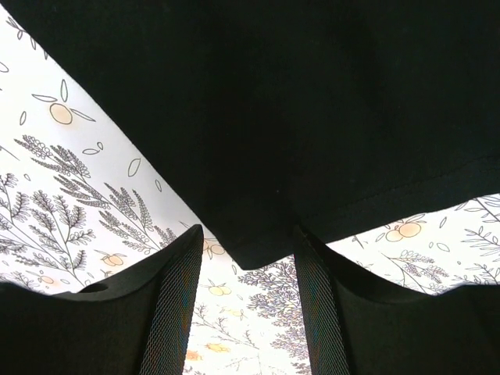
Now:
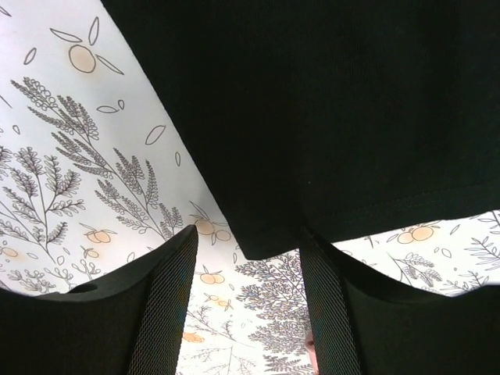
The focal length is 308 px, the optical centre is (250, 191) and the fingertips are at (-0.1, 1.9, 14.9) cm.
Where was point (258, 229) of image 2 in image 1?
[244, 240]
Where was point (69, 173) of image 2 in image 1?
[75, 208]
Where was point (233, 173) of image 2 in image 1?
[207, 192]
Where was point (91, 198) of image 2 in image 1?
[97, 227]
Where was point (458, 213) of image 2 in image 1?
[437, 205]
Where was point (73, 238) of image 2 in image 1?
[93, 263]
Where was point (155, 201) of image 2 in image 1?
[150, 225]
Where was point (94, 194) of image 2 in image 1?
[99, 224]
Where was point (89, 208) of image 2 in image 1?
[99, 236]
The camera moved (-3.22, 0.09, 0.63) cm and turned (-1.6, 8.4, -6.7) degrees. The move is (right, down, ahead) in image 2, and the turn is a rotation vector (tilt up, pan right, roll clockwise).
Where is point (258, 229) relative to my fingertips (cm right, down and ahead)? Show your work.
Same point in image 1: (244, 240)
Lens distortion: small
Corrected for the turn = (244, 240) rotated by (1.6, -8.4, 6.7) degrees = (193, 228)
Disparity in x = 193 - 258 = -65 px
Pixels from centre = 193 - 250 = -57 px
Depth = (focal length * move right - pixels from centre * move ahead) / disparity = (308 * (-3.22) - (-57) * 0.63) / (-65) = (-991.76 - (-35.91)) / (-65) = -955.85 / (-65) = 14.7 cm
Right of the camera = (x - centre x) * depth / focal length = (258 - 250) * 14.7 / 308 = 0.4 cm
Down from the camera = (y - centre y) * depth / focal length = (229 - 191) * 14.7 / 308 = 1.8 cm
From the fingertips = (right, down, depth) - fingertips = (0.4, 1.8, 14.7) - (-0.1, 1.9, 14.9) = (0.5, -0.1, -0.2) cm
Would the fingertips close on that exact spot? yes
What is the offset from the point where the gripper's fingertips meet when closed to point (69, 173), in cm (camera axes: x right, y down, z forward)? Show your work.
Same point in image 1: (75, 208)
Lens distortion: small
Corrected for the turn = (75, 208) rotated by (1.6, -8.4, 6.7) degrees = (9, 175)
Disparity in x = 9 - 69 = -60 px
Pixels from centre = 9 - 250 = -241 px
Depth = (focal length * move right - pixels from centre * move ahead) / disparity = (308 * (-3.22) - (-241) * 0.63) / (-60) = (-991.76 - (-151.83)) / (-60) = -839.93 / (-60) = 14.0 cm
Right of the camera = (x - centre x) * depth / focal length = (69 - 250) * 14.0 / 308 = -8.2 cm
Down from the camera = (y - centre y) * depth / focal length = (173 - 191) * 14.0 / 308 = -0.8 cm
From the fingertips = (right, down, depth) - fingertips = (-8.2, -0.8, 14.0) - (-0.1, 1.9, 14.9) = (-8.1, -2.7, -0.9) cm
Would the fingertips close on that exact spot? no
